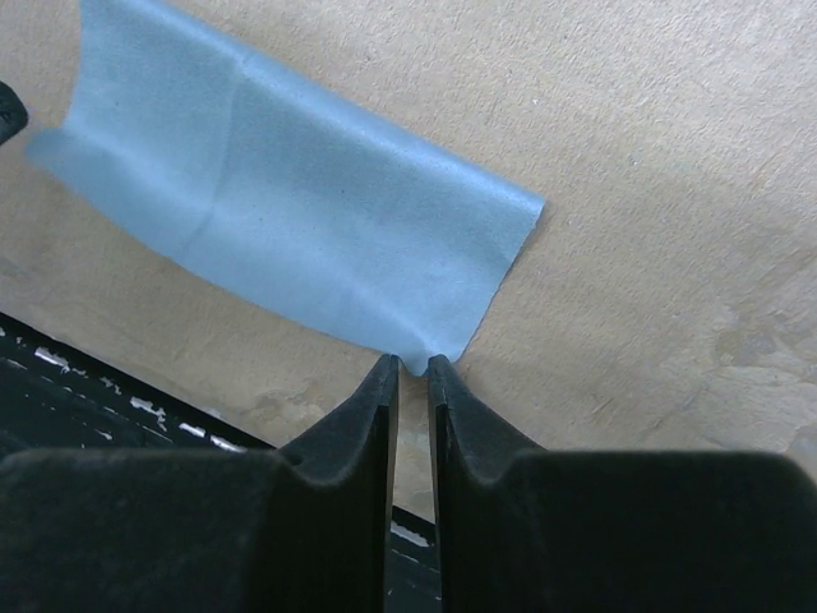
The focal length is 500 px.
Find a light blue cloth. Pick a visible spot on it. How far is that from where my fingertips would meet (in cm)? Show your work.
Where the fingertips would meet: at (413, 366), depth: about 15.0 cm
Light blue cloth: at (278, 190), depth: about 14.9 cm
Forward = object depth - fingertip depth = 14.9 - 15.0 = -0.1 cm
Right of the fingertips: about -4.0 cm
Down from the fingertips: about -5.2 cm
Total distance = sqrt(forward^2 + right^2 + down^2) = sqrt((-0.1)^2 + (-4.0)^2 + (-5.2)^2) = 6.6 cm
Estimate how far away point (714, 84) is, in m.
0.126
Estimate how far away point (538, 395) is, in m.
0.158
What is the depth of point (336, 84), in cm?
13.9
